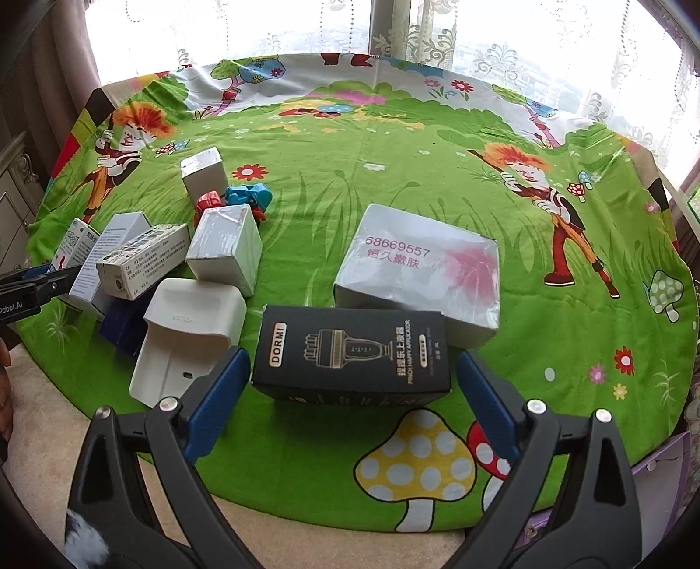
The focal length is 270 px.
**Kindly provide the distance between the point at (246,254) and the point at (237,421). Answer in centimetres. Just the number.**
9.6

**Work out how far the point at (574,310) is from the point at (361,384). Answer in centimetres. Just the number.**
18.7

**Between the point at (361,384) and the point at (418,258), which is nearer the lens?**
point at (361,384)

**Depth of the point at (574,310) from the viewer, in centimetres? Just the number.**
16.3

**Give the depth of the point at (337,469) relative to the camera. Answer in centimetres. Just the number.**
10.8

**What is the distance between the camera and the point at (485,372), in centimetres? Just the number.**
8.9

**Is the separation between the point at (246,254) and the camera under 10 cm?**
No

